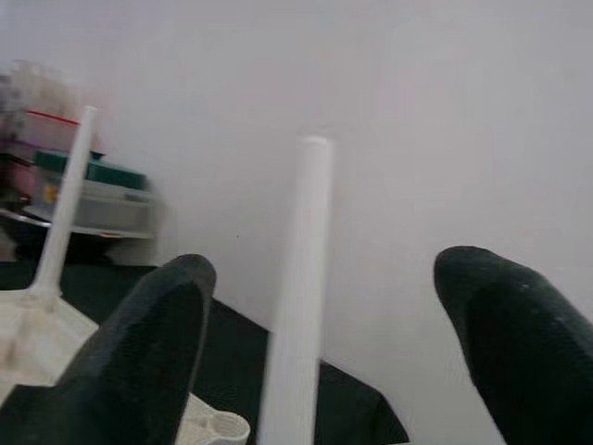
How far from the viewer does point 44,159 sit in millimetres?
1023

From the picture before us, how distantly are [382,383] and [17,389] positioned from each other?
82.5cm

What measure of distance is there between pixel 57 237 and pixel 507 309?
0.788 metres

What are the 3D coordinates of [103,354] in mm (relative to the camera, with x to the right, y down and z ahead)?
(-32, 21, 61)

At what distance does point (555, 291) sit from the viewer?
0.069 meters

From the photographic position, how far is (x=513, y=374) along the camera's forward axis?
0.070 metres

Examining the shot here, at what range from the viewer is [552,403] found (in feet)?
0.203

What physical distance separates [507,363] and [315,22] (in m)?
1.016

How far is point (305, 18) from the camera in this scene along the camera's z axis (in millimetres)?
953

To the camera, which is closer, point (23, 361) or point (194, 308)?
point (194, 308)

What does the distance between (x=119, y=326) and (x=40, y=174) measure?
119.0 centimetres

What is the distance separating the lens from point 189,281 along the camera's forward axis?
8.2cm

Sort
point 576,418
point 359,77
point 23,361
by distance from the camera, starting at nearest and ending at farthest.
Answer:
point 576,418
point 23,361
point 359,77

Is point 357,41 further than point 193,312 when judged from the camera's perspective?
Yes

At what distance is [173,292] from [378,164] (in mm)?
806

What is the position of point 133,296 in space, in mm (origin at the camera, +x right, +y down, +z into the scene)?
(-32, 14, 73)

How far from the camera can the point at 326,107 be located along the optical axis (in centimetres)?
90.8

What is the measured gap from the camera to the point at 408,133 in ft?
2.681

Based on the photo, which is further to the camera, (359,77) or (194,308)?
(359,77)

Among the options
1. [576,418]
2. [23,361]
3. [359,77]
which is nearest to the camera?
[576,418]

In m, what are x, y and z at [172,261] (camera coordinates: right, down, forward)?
(-0.030, 0.009, 0.091)

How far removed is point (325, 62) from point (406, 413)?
0.813 metres

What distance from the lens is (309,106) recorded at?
930mm
